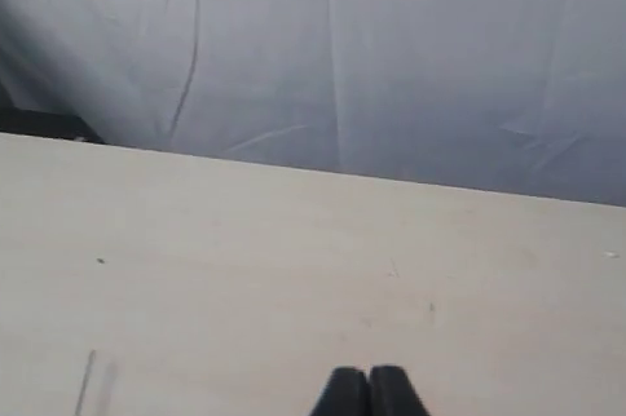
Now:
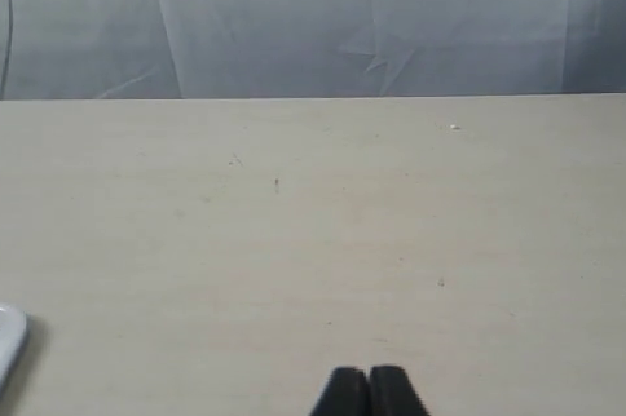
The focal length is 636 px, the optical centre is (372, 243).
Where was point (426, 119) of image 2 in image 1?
[584, 239]
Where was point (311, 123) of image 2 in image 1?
[467, 228]
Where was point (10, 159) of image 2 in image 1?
[195, 239]
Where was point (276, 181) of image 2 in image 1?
[433, 308]
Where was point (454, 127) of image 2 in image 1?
[614, 255]
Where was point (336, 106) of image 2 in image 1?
[494, 206]
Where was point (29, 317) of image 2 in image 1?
out of view
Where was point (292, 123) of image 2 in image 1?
[450, 226]
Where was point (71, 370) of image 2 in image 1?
out of view
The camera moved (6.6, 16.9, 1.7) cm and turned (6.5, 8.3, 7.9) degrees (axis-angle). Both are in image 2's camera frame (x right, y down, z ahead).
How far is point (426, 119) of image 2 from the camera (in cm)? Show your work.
In image 1: (584, 239)
Lens distortion: small
Corrected for the turn = (584, 239) rotated by (-6.5, -8.3, -7.9) degrees = (489, 288)
Disparity in y = 288 - 119 = 169 px
Pixels from centre = 288 - 243 = 45 px
Depth = (focal length * move down - pixels from centre * move ahead) / disparity = (636 * 16.9 - 45 * 1.7) / 169 = (10748.4 - 76.5) / 169 = 10671.9 / 169 = 63.1 cm
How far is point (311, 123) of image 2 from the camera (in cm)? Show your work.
In image 1: (467, 228)
Lens distortion: small
Corrected for the turn = (467, 228) rotated by (-6.5, -8.3, -7.9) degrees = (377, 293)
Disparity in y = 293 - 123 = 170 px
Pixels from centre = 293 - 243 = 50 px
Depth = (focal length * move down - pixels from centre * move ahead) / disparity = (636 * 16.9 - 50 * 1.7) / 170 = (10748.4 - 85) / 170 = 10663.4 / 170 = 62.7 cm
